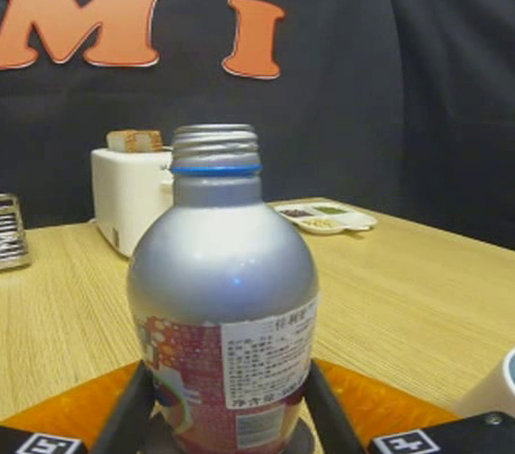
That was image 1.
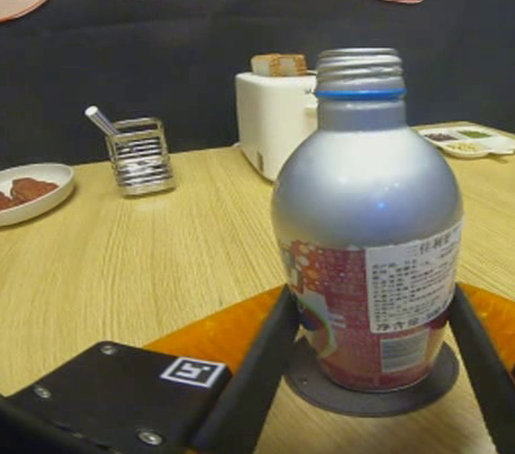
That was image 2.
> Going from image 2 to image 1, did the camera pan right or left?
right
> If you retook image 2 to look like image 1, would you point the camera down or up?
up
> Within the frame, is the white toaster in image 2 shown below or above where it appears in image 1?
above
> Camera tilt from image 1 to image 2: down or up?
down
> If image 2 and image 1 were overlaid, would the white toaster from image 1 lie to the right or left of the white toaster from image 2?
left
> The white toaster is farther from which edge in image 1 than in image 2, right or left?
right
